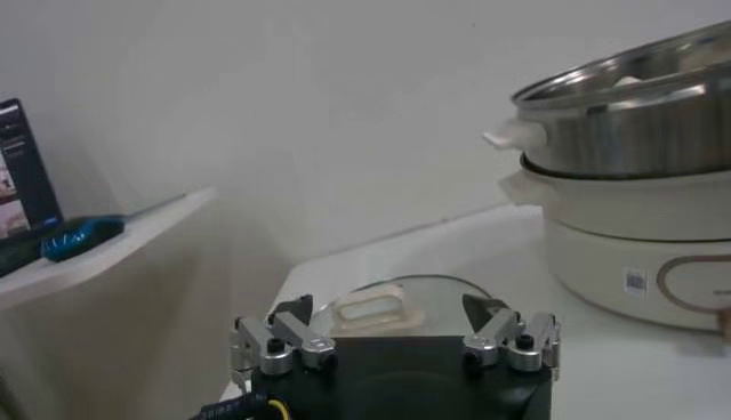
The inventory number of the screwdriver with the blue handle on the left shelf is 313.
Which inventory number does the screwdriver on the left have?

The screwdriver's inventory number is 313.

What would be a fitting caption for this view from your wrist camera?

Gripper facing a lid and electric cooker

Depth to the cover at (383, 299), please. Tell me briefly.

From the viewpoint of this photo, the cover at (383, 299) is 0.423 m away.

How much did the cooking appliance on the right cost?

Can't tell from the photo.

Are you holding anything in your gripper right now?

No, the gripper's jaws are open and nothing is clearly held between them.

